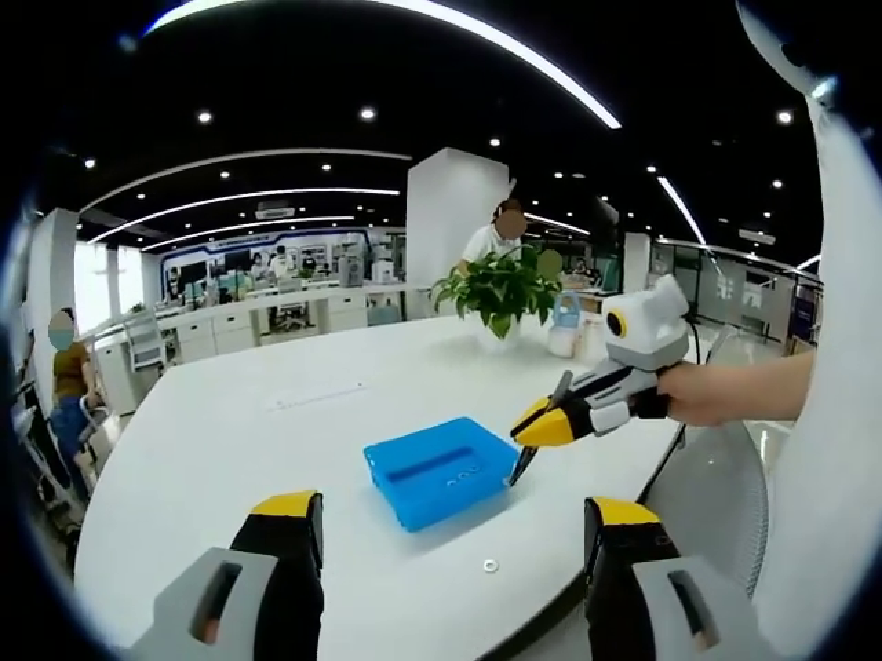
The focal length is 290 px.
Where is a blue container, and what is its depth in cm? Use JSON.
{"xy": [433, 471], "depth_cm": 38.4}
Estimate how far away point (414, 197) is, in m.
3.392
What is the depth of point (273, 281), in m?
4.670
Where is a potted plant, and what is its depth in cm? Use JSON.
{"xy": [503, 288], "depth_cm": 75.5}
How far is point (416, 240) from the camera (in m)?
3.511
